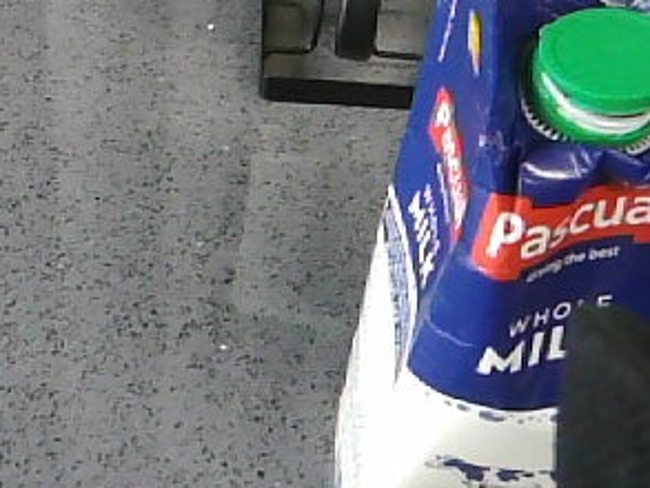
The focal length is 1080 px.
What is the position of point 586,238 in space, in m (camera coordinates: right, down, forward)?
(0.057, -0.001, 0.241)

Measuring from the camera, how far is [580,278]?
248 millimetres

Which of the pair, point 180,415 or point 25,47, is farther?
point 25,47

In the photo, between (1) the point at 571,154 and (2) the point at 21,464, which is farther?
(2) the point at 21,464

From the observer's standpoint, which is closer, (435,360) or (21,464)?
(435,360)

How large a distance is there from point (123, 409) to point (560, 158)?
0.698 feet

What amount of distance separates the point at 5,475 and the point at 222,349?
0.087 metres

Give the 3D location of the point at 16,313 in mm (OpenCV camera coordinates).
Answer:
(-115, 26, 410)

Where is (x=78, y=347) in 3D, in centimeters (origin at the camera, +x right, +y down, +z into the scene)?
(-9.0, 3.7, 40.3)

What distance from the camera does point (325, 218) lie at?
1.509 ft

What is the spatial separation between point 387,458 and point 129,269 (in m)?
0.165

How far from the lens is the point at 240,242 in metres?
0.446

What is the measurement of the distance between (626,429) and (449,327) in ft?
0.511

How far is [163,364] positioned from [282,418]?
0.048m

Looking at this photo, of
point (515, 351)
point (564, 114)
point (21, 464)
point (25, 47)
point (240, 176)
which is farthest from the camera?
point (25, 47)

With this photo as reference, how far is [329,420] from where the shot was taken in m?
0.393

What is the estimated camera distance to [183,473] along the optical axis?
1.221ft

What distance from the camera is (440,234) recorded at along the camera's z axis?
0.258 meters

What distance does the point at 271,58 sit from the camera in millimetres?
518

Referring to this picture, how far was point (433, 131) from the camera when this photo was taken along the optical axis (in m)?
0.271

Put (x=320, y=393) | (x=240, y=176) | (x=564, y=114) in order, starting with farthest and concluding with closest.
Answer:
(x=240, y=176) > (x=320, y=393) > (x=564, y=114)

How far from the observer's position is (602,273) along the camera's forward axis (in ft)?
0.819

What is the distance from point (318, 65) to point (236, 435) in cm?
20.3
